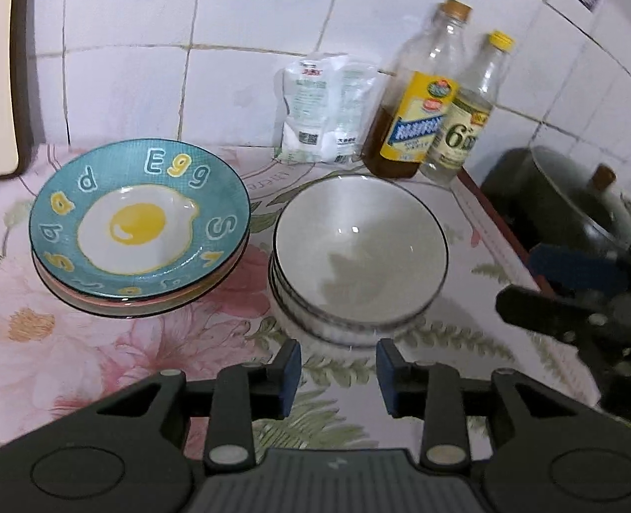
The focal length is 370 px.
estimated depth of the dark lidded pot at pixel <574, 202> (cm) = 42
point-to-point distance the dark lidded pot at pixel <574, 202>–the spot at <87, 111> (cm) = 65
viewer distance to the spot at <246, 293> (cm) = 31
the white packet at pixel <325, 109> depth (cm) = 42
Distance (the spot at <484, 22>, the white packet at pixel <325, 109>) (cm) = 27
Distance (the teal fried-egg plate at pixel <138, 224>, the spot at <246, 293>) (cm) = 12
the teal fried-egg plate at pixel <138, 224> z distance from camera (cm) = 30
